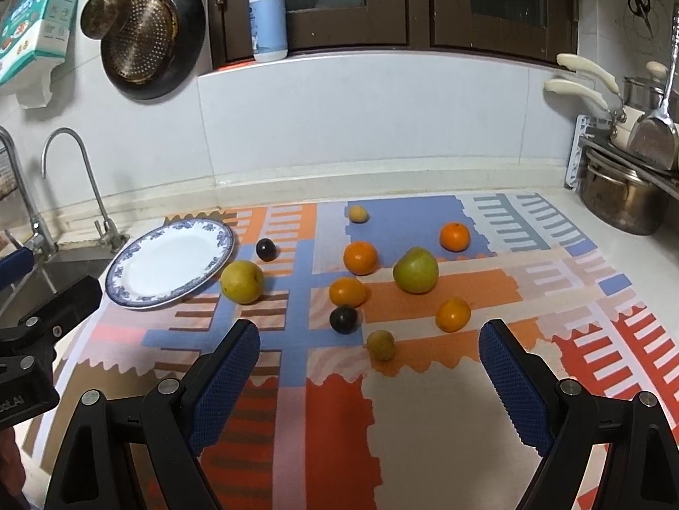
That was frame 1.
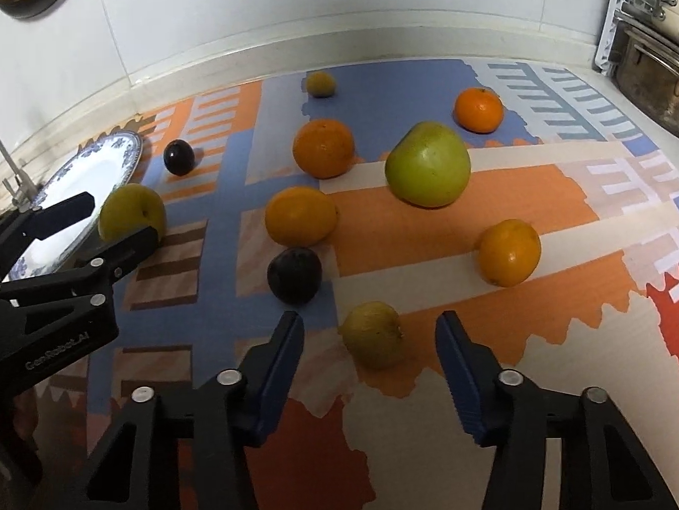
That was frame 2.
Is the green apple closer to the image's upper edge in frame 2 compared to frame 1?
yes

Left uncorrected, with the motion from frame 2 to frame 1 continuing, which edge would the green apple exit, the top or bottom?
bottom

